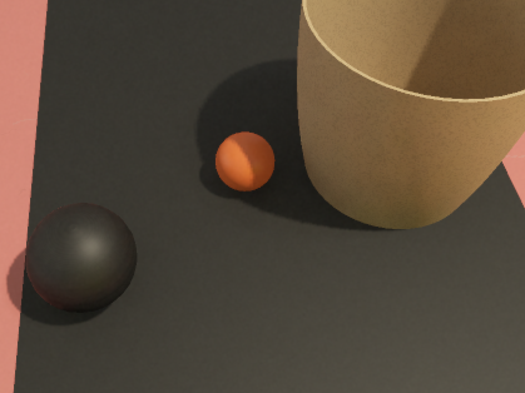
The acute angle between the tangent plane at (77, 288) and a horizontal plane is 64 degrees.
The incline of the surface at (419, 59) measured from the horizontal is 81 degrees.
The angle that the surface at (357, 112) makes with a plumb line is 3 degrees.
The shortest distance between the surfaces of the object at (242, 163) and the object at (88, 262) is 4.8 centimeters.
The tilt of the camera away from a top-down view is 36 degrees.
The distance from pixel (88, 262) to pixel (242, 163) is 7.7 centimeters.
